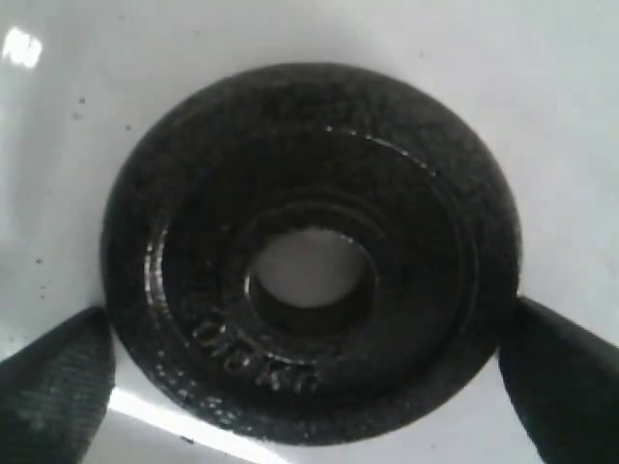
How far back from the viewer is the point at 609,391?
7.9cm

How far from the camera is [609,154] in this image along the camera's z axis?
0.094 metres

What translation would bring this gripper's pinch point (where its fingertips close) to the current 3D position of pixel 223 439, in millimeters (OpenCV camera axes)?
(-21, 27, 4)

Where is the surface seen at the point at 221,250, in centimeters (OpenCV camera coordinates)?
(-1.7, 0.8, 9.6)

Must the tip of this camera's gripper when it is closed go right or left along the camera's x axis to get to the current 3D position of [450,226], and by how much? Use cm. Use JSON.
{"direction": "right", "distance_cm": 2.9}

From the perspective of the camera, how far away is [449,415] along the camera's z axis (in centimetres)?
12.1

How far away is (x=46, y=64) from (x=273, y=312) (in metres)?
0.064

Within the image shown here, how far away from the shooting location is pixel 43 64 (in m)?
0.085

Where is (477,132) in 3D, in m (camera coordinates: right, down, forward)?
(0.032, -0.015, 0.092)

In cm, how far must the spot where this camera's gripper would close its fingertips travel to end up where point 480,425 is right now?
5.0

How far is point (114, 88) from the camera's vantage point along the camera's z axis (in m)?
0.087

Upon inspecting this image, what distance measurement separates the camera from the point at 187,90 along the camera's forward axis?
88 millimetres

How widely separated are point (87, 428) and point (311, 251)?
0.063 m

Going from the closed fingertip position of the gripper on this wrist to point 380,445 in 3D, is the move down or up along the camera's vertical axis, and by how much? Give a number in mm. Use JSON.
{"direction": "down", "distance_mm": 29}

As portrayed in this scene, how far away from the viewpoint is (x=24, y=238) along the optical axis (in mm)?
99

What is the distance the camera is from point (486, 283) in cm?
9.9

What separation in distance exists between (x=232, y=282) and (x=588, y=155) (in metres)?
0.075

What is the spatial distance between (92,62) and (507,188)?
3.20 inches

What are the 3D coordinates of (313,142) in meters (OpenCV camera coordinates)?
(0.001, -0.013, 0.088)

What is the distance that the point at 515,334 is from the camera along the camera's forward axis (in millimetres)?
106

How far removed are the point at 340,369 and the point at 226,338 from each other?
2.5 centimetres

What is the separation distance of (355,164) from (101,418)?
0.084 meters
